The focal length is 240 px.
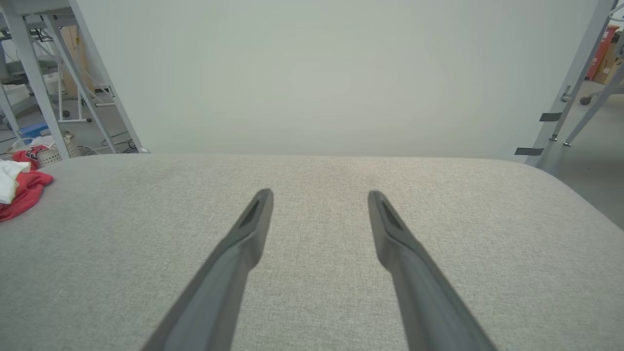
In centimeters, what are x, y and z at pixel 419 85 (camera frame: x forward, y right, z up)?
(55.5, 25.1, 20.8)

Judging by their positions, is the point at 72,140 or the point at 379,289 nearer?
the point at 379,289

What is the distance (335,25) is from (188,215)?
477 millimetres

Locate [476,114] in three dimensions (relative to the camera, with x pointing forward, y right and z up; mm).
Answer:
(571, 400, 143)

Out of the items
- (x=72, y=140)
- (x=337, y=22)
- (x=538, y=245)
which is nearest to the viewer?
(x=538, y=245)

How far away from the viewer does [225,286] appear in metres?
0.07

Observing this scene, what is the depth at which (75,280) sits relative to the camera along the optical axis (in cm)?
24.6

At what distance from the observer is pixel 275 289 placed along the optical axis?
22.8cm

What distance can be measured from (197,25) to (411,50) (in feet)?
1.64

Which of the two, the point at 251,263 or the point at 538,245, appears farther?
the point at 538,245

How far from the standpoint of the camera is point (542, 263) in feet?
0.80

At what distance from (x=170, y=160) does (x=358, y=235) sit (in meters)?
0.40

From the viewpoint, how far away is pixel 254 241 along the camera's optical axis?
83mm

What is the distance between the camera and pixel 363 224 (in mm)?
294

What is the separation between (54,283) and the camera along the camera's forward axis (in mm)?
243

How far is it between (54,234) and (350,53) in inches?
23.89

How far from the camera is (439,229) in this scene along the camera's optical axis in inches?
11.13

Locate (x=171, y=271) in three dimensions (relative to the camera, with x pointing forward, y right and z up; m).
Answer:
(0.249, -0.147, -0.103)

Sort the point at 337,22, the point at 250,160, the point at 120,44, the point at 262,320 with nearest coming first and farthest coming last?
the point at 262,320, the point at 250,160, the point at 337,22, the point at 120,44

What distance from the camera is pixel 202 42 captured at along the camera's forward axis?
1.901ft

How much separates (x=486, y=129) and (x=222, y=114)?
69.8cm

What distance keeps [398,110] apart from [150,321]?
1.976 feet
